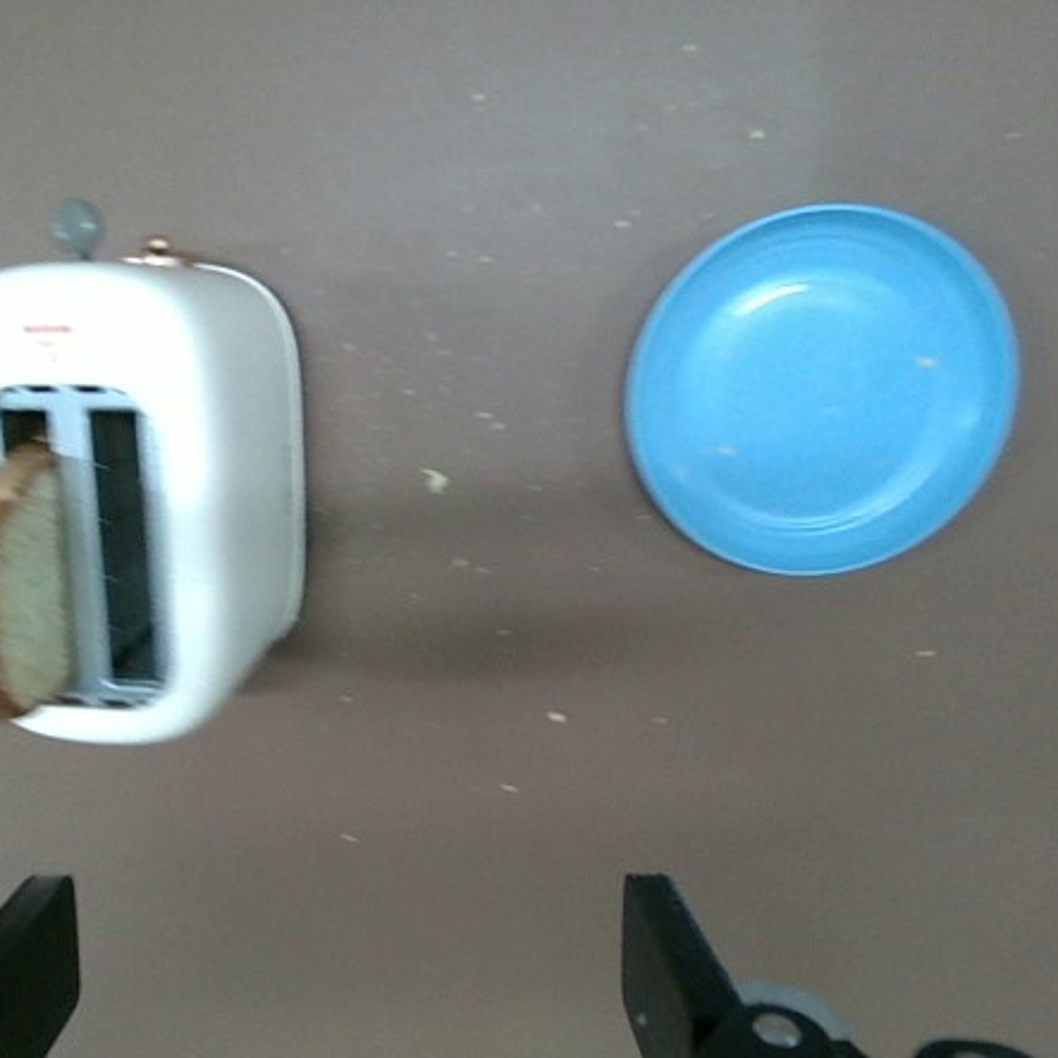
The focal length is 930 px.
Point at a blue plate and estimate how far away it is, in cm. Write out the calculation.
Pixel: (822, 390)
Opposite edges: (626, 389), (1018, 389)
Apparent size = 1018 − 626 = 392 px
Physical size ≈ 20.2 cm
Distance from the camera = focal length × physical size ÷ apparent size = 930 × 20.2 ÷ 392 = 47.9 cm
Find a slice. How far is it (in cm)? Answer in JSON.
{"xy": [5, 588], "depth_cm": 36.8}
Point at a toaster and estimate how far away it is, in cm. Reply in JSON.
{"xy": [154, 500], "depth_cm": 40.7}
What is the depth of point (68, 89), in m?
0.519
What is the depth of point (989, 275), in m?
0.492
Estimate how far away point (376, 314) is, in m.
0.532
